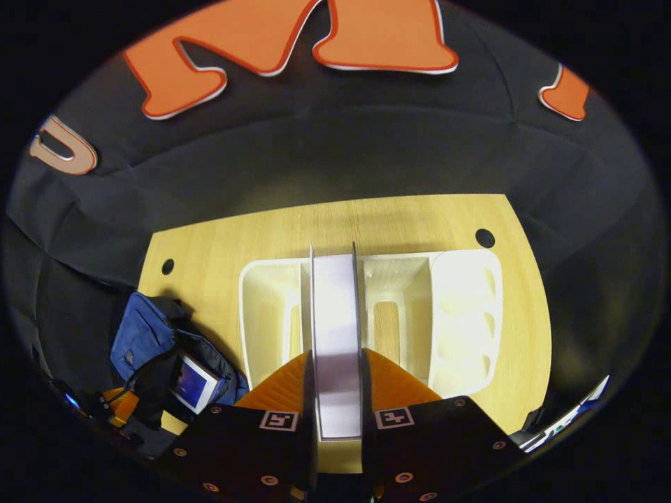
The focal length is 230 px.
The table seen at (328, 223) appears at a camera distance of 19.7 in.
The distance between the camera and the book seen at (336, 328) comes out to 5.5 in.
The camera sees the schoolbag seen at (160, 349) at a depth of 11.8 in.
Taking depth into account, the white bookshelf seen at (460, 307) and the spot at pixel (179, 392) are 22.7 in apart.
